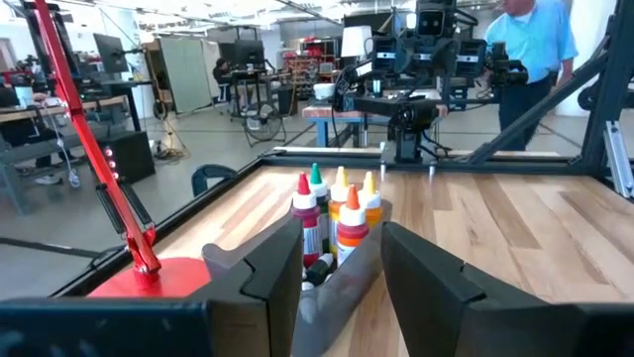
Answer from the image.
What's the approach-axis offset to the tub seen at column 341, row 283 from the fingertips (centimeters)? 15.8 cm ahead.
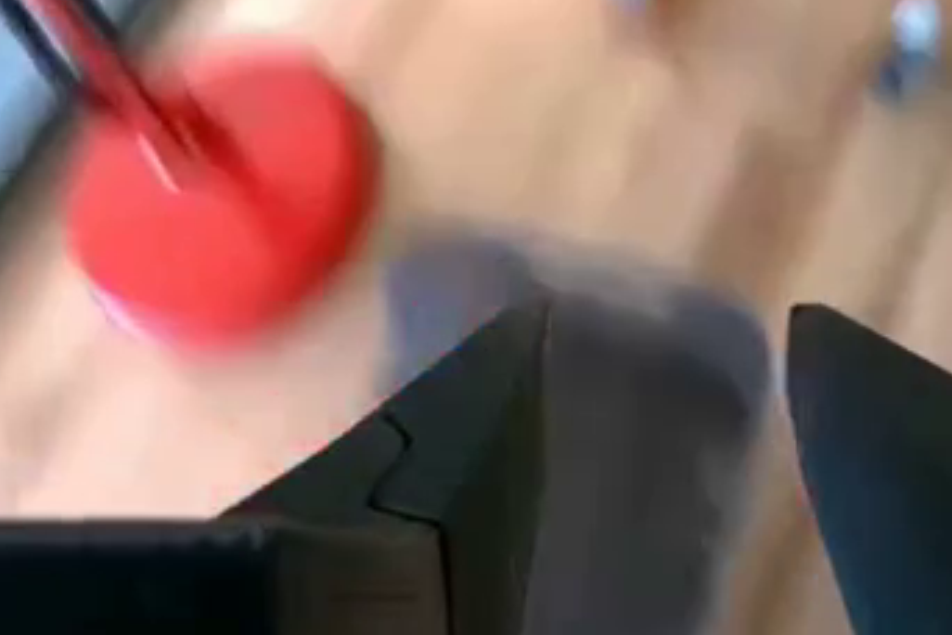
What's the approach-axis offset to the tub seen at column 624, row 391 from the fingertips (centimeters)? 21.8 cm ahead.
